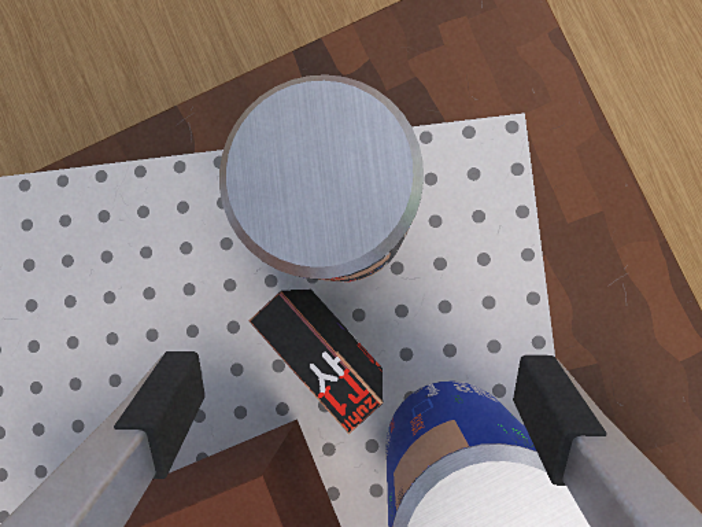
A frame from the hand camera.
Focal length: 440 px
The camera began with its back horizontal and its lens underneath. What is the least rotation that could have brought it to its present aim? Approx. 5°
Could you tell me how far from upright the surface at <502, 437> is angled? Approx. 0°
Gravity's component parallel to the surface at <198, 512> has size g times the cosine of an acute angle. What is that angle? Approx. 89°
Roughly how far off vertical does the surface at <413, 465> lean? Approx. 0°
